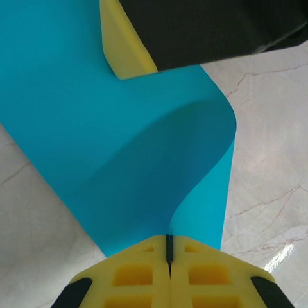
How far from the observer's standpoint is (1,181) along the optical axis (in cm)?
10.6

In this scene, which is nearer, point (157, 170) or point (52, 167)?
point (52, 167)

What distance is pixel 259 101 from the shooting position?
156mm

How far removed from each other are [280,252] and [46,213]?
148 millimetres

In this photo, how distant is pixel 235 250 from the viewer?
0.15 metres

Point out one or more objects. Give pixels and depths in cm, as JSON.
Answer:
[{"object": "sheet", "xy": [89, 135], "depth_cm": 11.9}]

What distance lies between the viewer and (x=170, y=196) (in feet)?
0.45

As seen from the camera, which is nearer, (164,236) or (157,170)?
(164,236)

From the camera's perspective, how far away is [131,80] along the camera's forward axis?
0.13 meters

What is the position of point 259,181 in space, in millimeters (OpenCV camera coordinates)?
(67, 18, 157)

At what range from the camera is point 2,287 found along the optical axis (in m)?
0.11

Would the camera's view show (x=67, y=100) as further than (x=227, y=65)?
No

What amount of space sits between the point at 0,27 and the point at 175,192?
108 millimetres

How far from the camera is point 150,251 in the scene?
78mm

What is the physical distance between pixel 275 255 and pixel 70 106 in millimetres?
155

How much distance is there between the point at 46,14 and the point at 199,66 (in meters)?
0.08

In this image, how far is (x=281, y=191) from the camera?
164 mm

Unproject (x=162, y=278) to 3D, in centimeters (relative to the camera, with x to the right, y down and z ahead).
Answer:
(0.2, 3.1, 6.1)
